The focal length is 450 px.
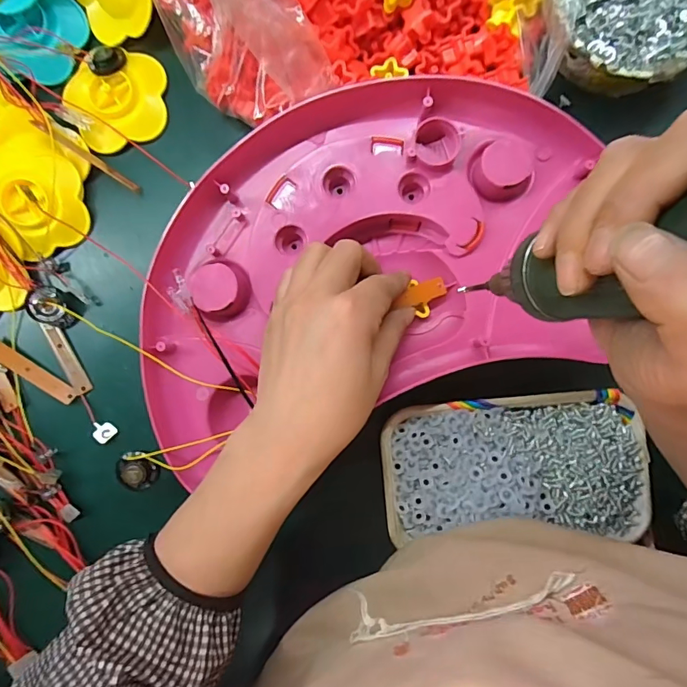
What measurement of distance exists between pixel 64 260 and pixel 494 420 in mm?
345

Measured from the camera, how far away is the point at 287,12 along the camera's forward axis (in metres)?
0.266

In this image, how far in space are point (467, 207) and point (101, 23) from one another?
31.1 cm

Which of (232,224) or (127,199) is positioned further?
(127,199)

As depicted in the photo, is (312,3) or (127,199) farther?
(127,199)

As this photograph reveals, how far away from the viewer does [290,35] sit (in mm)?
268

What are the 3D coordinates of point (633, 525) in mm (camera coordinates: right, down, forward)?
(199, 125, 306)

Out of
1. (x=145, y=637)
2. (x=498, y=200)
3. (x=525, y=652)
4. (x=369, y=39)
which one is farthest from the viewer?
(x=369, y=39)

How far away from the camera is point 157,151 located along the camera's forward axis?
341mm

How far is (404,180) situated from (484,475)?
0.677 feet

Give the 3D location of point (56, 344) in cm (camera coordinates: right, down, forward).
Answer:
(-21.7, 0.1, 33.7)

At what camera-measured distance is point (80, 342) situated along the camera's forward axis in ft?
1.128

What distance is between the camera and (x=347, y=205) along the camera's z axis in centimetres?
30.3

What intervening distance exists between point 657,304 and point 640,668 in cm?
12.0

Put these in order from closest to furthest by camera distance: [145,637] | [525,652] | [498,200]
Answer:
[525,652] < [145,637] < [498,200]

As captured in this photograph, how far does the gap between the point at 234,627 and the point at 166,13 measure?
387 millimetres

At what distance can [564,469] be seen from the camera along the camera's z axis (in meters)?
0.304

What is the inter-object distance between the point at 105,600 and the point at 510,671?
18.4cm

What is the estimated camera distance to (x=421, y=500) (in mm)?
308

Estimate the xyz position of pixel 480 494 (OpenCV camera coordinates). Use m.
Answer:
(0.092, 0.102, 0.300)

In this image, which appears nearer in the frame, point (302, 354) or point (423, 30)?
point (302, 354)

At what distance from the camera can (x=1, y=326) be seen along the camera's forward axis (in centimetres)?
34.5

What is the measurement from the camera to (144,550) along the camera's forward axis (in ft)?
0.803
